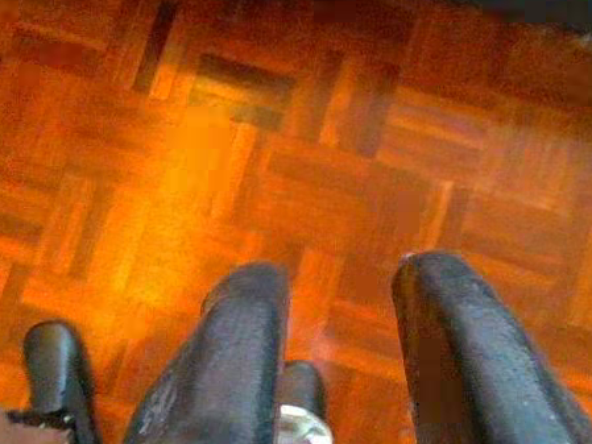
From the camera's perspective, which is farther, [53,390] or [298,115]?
[298,115]

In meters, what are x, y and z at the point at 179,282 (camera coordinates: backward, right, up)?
(-0.674, -0.150, -0.078)

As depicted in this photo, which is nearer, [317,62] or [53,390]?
[53,390]

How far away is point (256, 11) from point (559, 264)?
0.518m

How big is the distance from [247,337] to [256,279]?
1.7cm

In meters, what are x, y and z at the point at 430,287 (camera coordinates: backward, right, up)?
(-0.082, 0.021, -0.010)

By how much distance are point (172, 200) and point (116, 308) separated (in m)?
0.155

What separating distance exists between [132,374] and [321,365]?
0.238 metres

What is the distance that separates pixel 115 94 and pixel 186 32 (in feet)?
0.413

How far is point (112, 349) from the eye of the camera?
667mm

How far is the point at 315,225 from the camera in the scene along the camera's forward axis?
0.681 meters

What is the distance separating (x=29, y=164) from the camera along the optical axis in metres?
0.707

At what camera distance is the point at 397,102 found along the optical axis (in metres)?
0.693

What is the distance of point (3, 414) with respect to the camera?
45.9 cm

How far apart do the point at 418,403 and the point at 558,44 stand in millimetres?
736

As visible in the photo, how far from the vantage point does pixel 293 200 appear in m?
0.686

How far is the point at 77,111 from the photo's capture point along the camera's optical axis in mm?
714

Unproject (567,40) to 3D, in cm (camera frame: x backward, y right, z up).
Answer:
(-69.1, 35.6, 23.9)

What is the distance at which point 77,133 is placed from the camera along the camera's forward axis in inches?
27.93

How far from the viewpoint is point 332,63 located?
70.4cm

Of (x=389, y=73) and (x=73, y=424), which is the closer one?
(x=73, y=424)
